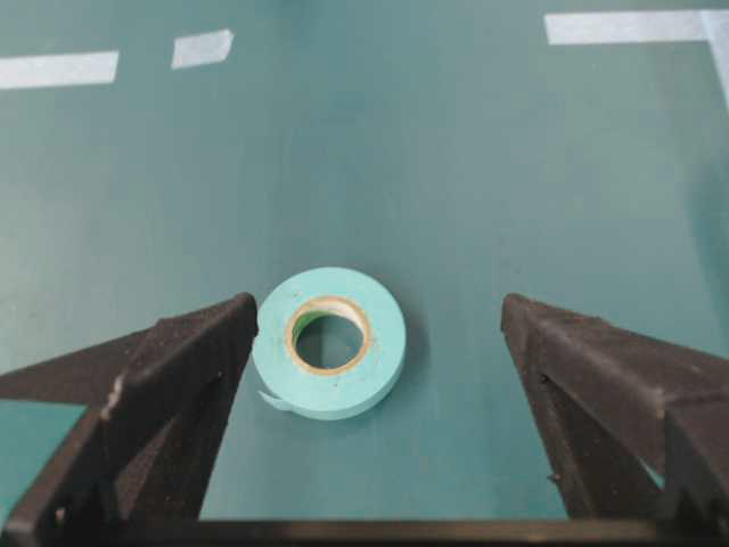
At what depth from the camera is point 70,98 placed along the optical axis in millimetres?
325

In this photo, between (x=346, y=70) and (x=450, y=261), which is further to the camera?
(x=346, y=70)

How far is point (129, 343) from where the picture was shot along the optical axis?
115mm

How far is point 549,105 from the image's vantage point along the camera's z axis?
12.21 inches

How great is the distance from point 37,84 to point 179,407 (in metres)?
0.269

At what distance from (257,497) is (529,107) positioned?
19.0cm

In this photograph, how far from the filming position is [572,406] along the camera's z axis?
0.129 meters

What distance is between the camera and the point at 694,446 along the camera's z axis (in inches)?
3.14

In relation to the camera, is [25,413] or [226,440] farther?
[226,440]

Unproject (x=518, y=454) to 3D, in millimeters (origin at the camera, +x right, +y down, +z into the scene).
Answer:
(53, 56, 246)

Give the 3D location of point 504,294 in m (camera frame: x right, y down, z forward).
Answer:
(0.053, 0.004, 0.272)

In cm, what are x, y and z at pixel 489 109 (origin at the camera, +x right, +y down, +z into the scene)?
(5.4, -7.3, 31.0)

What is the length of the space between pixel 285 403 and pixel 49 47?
0.686ft

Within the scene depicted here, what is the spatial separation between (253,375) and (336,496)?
52 mm

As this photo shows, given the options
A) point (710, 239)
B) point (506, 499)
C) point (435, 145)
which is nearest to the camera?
point (506, 499)

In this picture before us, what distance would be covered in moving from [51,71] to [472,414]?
240 millimetres

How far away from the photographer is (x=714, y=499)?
0.077 m

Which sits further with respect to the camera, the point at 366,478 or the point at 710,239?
the point at 710,239

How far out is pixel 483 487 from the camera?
0.242 meters

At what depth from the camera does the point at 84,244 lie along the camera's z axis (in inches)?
11.44

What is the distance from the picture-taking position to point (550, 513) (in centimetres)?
23.7

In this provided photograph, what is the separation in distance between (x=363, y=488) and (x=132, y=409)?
0.161 metres

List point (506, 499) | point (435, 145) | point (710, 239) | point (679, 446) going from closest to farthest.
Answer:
1. point (679, 446)
2. point (506, 499)
3. point (710, 239)
4. point (435, 145)
